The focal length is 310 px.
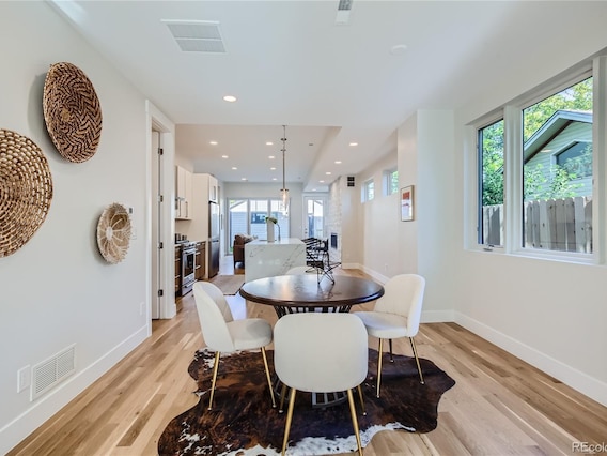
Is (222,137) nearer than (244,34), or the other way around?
(244,34)

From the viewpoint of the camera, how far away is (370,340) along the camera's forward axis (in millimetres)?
3235

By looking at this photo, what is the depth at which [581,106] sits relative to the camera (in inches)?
95.7

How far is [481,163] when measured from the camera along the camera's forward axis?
143 inches

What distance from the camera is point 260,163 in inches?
324

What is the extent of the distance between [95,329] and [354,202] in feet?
23.0

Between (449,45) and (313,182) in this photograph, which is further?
(313,182)

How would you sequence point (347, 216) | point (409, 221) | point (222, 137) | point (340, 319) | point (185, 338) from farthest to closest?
point (347, 216)
point (222, 137)
point (409, 221)
point (185, 338)
point (340, 319)

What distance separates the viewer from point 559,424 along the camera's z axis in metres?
1.87

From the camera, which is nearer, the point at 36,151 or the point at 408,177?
the point at 36,151

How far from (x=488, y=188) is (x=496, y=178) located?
0.17 m

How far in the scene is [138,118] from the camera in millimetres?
3151

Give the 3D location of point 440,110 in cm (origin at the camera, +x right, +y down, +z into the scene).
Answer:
(171, -146, 383)

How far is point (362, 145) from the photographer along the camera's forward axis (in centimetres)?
538

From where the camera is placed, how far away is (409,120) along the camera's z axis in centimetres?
406

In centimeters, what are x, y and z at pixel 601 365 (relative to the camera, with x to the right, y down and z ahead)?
(203, 94, 212)

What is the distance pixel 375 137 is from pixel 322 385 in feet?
13.9

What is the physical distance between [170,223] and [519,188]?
4067 millimetres

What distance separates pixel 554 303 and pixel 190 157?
7.29 m

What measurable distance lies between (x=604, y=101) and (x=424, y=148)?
1.77 m

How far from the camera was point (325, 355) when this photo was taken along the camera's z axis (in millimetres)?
1534

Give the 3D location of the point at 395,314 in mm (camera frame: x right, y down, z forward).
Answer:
(773, 721, 2578)

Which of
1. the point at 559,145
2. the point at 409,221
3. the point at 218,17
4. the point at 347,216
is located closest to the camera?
the point at 218,17
